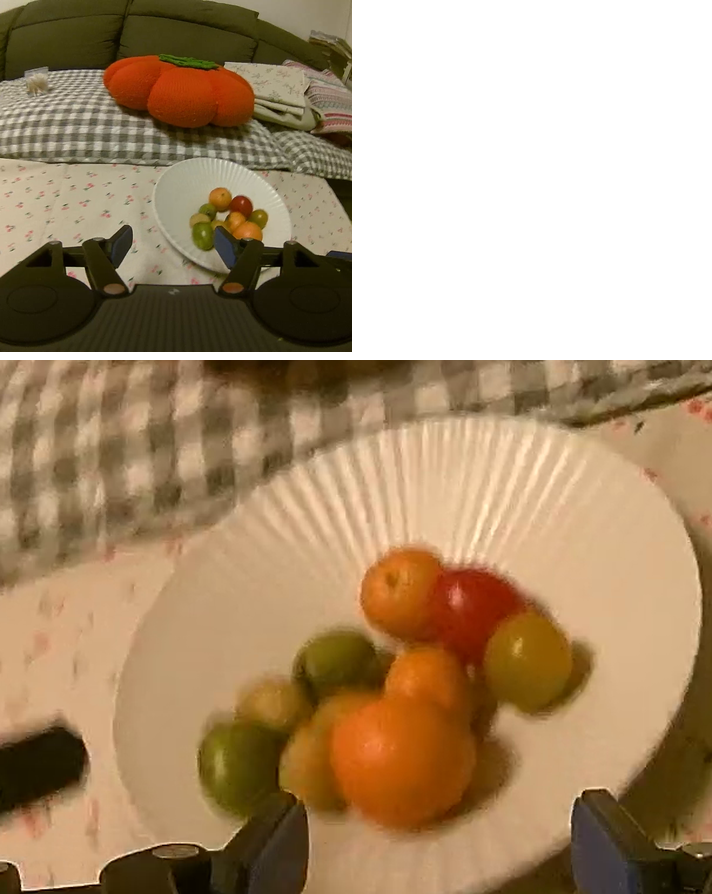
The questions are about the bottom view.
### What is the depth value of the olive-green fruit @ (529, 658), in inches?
10.6 in

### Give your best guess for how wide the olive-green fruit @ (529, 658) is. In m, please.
0.030 m

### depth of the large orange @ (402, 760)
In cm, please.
24.1 cm

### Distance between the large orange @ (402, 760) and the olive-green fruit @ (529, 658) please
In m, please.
0.054 m

